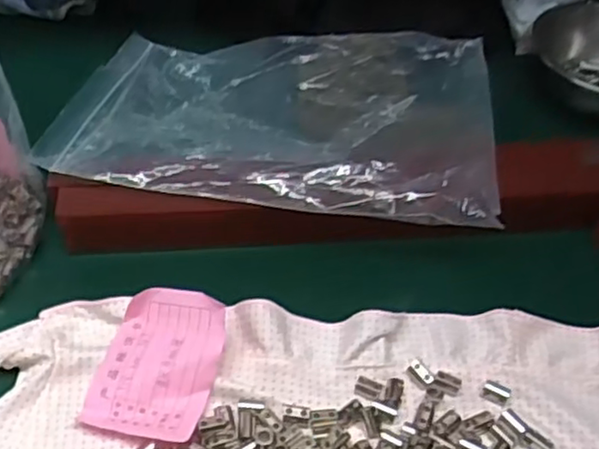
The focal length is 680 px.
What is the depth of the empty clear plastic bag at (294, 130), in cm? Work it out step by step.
Endpoints: (32, 147), (497, 179)
Real size ≈ 33.2 cm
Size in the image = √((497 - 32)² + (179 - 147)²) = 466 px
Depth = focal length · real size / size in the image = 680 · 33.2 / 466 = 48.4 cm
